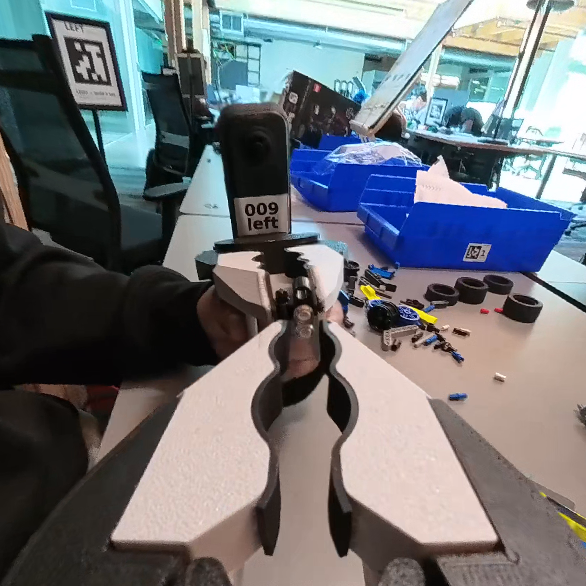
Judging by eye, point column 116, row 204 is 50.7 in from the camera.
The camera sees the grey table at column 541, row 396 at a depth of 13.4 in.
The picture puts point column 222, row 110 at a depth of 10.5 in.
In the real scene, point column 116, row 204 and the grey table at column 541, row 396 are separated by 50.3 in, point to point.
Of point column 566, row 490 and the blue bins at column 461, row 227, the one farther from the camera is the blue bins at column 461, row 227.
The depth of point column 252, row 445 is 3.0 in.
